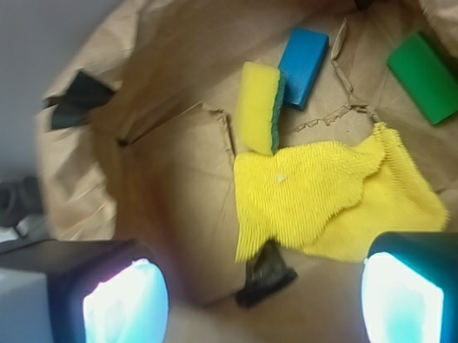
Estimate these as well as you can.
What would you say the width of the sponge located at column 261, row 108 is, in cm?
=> 3.2
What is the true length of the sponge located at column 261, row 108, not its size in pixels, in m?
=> 0.063
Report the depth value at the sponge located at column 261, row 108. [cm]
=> 19.2
